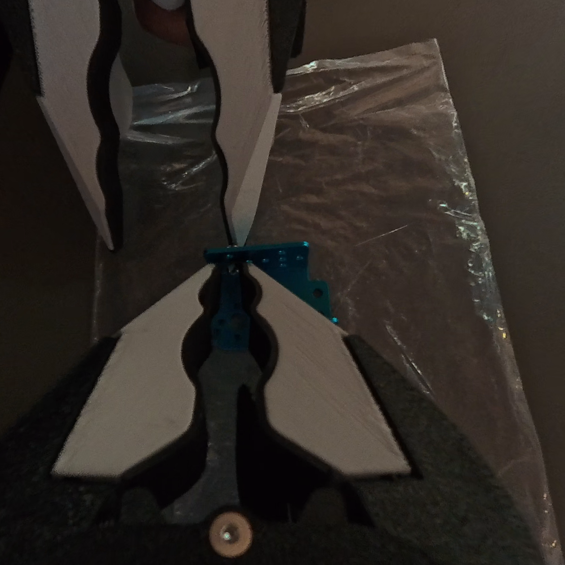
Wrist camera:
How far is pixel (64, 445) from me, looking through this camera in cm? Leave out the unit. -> 6.1
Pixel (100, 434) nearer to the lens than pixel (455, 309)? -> yep
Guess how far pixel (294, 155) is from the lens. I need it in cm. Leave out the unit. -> 18.4
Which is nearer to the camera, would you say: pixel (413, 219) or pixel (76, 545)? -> pixel (76, 545)
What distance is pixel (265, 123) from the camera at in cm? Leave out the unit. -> 13.3
